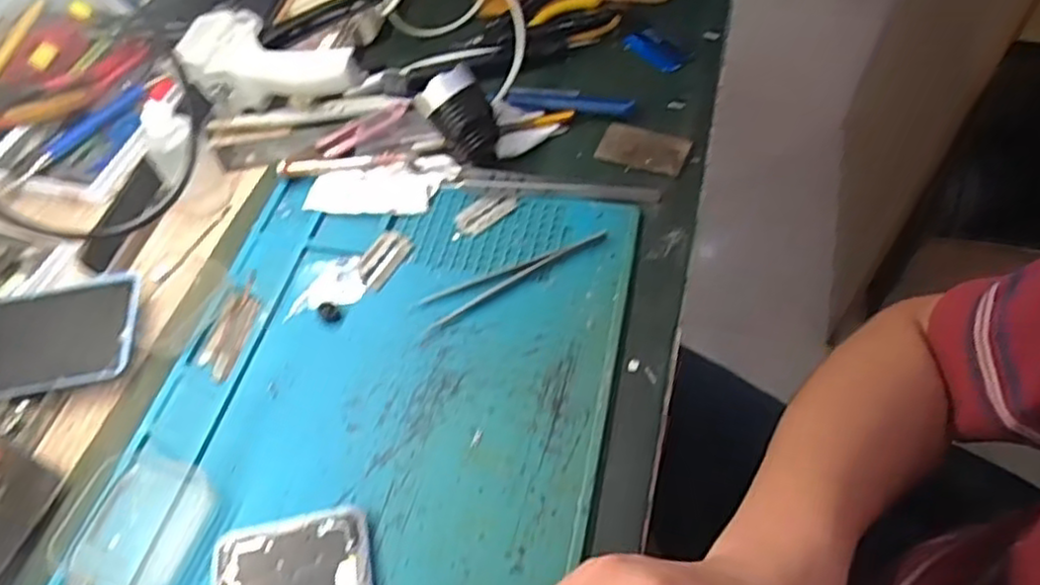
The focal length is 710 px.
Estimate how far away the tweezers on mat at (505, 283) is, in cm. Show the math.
Opposite edges: (444, 298), (603, 231)
Actual size ≈ 10.6 cm
Size in pixels = √((603 − 444)² + (298 − 231)²) = 173 px
Distance from the camera = focal length × actual size ÷ size in pixels = 710 × 10.6 ÷ 173 = 43.5 cm
